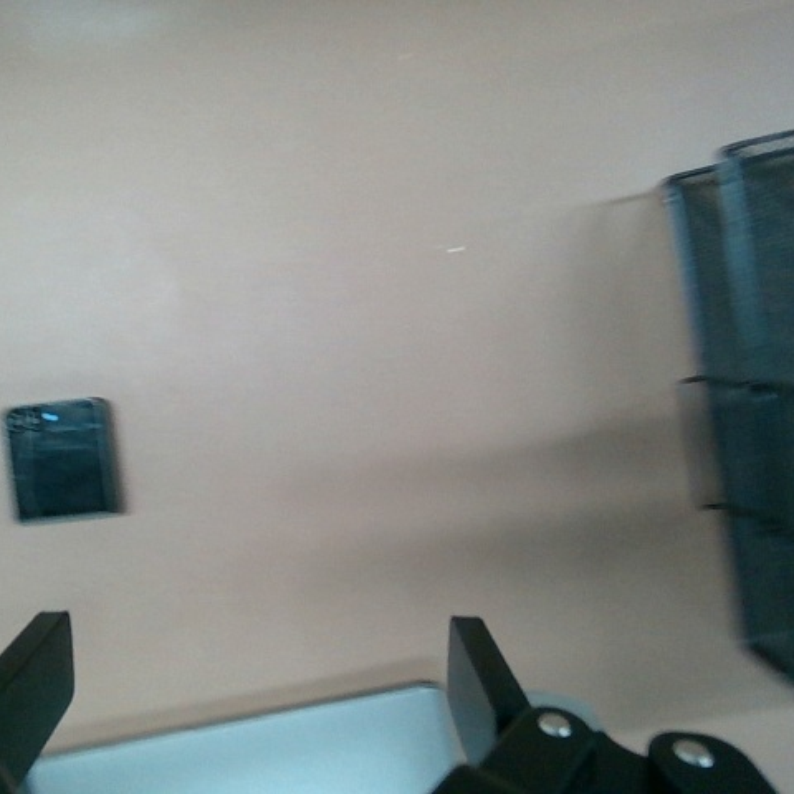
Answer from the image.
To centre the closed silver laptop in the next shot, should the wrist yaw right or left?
left
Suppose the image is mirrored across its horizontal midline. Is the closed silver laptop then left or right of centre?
left
